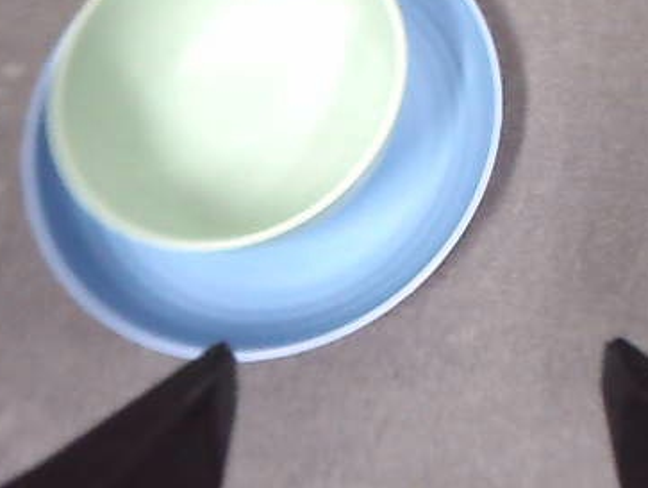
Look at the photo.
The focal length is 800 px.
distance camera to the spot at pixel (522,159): 0.33 m.
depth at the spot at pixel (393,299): 0.30 m.
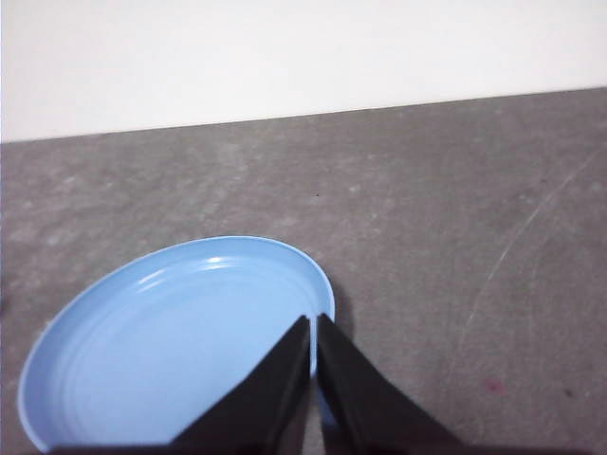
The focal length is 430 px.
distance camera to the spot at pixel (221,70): 0.69 m.
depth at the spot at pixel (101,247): 0.43 m.
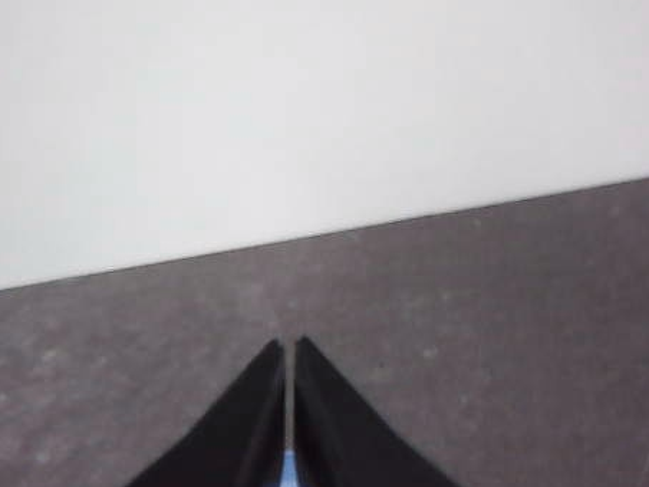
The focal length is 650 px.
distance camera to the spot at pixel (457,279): 0.63 m.
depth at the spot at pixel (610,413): 0.43 m.
